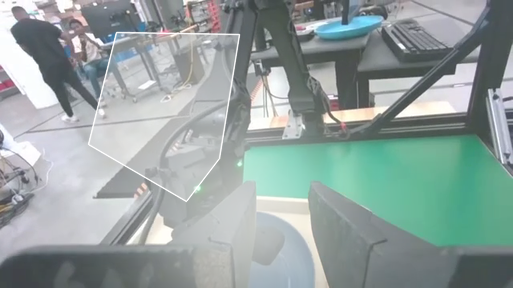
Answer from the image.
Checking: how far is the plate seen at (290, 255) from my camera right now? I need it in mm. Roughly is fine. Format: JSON {"result_mm": 401}
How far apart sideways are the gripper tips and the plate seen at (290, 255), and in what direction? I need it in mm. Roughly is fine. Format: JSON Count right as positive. {"right_mm": 38}
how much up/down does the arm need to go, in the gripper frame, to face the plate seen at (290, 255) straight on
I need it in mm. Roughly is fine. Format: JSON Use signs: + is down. {"down_mm": 241}
